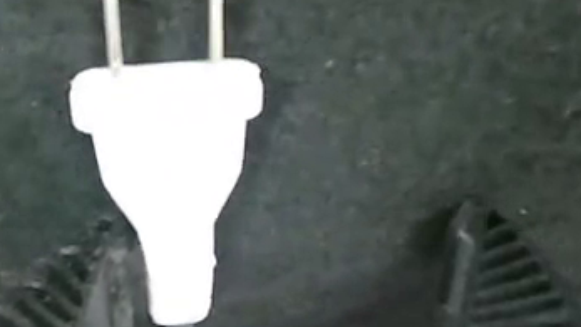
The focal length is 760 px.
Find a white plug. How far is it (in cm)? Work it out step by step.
Pixel: (168, 121)
Edge pixels: (73, 114), (243, 157)
Size in the image = √((243 - 73)² + (157 - 114)²) = 175 px
True size ≈ 2.4 cm
Distance = focal length × true size / size in the image = 760 × 2.4 / 175 = 10.4 cm
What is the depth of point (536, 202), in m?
0.117
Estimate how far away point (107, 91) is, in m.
0.100
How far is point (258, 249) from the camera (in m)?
0.119
